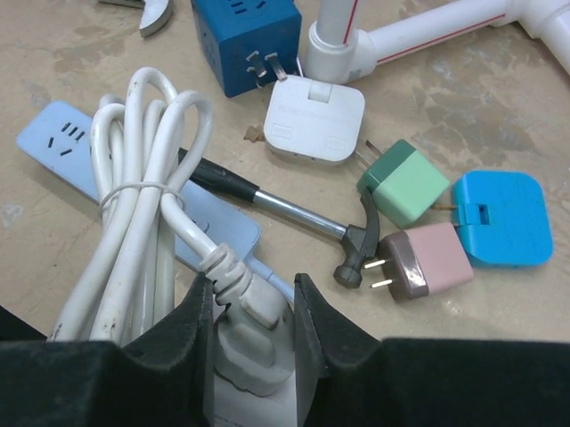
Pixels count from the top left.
Q: Of the blue plug at (499, 199) and the white plug at (255, 362), which is a longer way from the camera? Answer in a sentence.
A: It would be the blue plug.
Q: Does the blue plug at (499, 199) surpass 0.1 meters in width? (Y/N)
A: N.
Q: Estimate the true distance between the white plug at (255, 362) and the blue plug at (499, 199). Tell me briefly.
A: 0.208 meters
Q: I'd like the distance from the camera to the socket at (52, 140). Tell me briefly.
A: Estimated at 0.257 meters.
